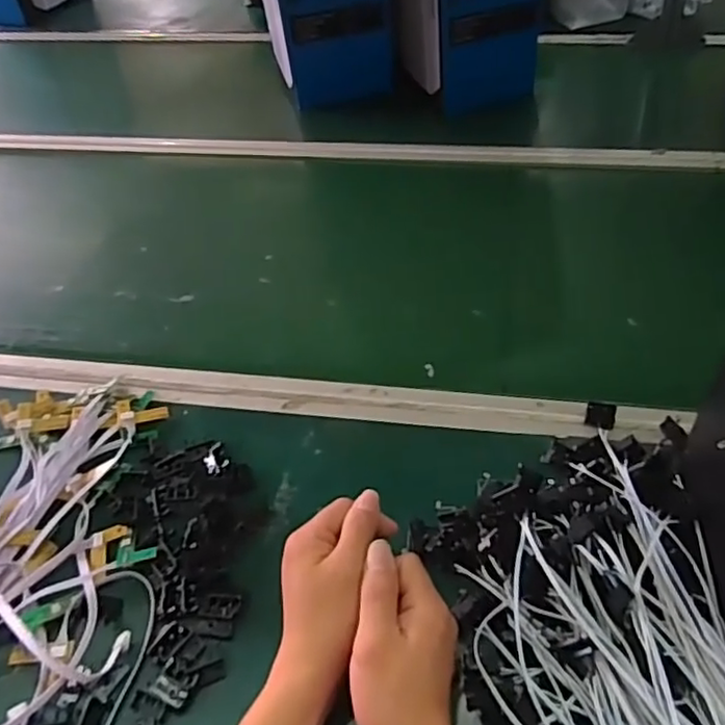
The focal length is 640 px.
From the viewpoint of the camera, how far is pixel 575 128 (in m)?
1.230

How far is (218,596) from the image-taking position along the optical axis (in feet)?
1.606

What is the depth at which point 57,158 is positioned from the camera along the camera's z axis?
3.386ft

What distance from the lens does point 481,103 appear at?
0.960 metres

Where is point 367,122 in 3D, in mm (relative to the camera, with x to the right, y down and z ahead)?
(12, -424, 1077)

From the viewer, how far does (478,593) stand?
0.454 m

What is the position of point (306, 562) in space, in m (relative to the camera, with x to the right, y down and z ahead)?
(-0.032, 0.121, 0.423)

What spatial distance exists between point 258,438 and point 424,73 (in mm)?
684

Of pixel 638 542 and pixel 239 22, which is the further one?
pixel 239 22

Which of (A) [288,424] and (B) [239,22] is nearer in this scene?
(A) [288,424]

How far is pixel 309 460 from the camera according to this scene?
1.849 feet

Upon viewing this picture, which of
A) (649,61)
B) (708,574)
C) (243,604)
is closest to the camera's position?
(708,574)

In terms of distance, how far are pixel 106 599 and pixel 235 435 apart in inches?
6.00

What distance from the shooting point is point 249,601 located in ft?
1.615

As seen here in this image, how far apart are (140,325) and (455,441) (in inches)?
14.42

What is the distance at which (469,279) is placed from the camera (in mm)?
695

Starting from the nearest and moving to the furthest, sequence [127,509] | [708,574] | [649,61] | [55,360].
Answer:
[708,574]
[127,509]
[55,360]
[649,61]

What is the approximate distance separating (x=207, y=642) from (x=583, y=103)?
1.147 metres

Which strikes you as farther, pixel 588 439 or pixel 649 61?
pixel 649 61

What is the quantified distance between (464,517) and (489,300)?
266 mm

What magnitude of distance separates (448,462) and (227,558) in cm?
18.5

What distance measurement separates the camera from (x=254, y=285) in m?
0.740

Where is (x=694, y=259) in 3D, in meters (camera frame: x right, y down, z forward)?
(0.391, -0.123, 0.711)
